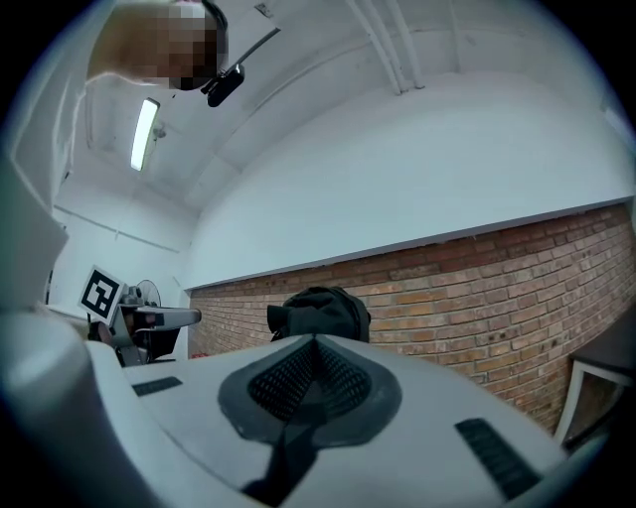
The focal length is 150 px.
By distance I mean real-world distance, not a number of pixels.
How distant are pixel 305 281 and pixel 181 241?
298.1 cm

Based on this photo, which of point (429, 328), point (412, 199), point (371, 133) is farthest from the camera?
point (371, 133)

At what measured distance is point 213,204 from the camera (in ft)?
7.278

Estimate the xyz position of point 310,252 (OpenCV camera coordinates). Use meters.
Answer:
(-0.046, -0.027, 0.835)

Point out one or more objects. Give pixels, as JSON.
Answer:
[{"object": "jacket", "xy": [321, 312]}]

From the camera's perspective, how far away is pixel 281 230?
3.348 ft

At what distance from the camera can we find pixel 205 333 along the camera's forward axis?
1.573m

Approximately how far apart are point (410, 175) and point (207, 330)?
250.1 cm

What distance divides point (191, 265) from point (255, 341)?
2.069 m

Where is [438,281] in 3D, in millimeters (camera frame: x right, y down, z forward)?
(532, 107, 561)

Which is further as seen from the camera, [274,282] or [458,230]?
[274,282]

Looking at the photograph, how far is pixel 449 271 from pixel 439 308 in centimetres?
16.8

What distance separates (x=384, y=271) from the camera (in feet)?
2.319

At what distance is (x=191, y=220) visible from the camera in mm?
2527

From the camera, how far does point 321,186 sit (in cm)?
93.1

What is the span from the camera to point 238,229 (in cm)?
138.3

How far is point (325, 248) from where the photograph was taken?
78.9 cm

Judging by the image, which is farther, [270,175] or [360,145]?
[270,175]
